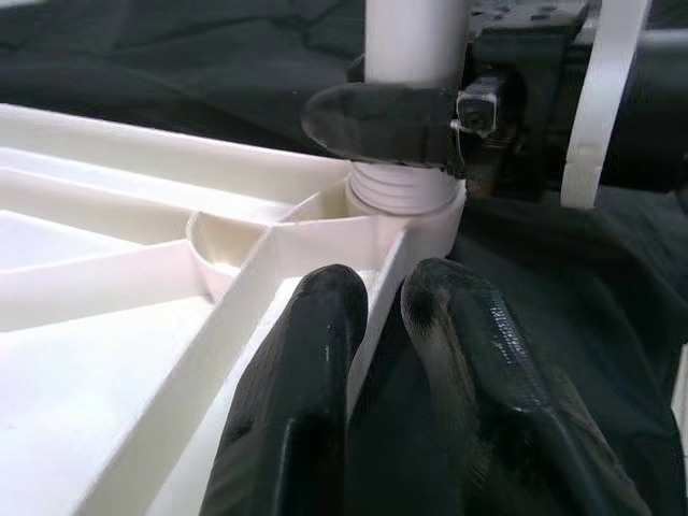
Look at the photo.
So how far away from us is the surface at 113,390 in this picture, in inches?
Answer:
about 5.8 in
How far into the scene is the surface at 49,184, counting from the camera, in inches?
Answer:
about 8.1 in
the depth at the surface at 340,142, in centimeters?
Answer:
about 14.6 cm
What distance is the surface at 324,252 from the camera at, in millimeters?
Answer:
about 172 mm
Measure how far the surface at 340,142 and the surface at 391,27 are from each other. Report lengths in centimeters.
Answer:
about 3.8 cm
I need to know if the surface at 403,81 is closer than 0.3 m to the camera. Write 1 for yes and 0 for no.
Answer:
1
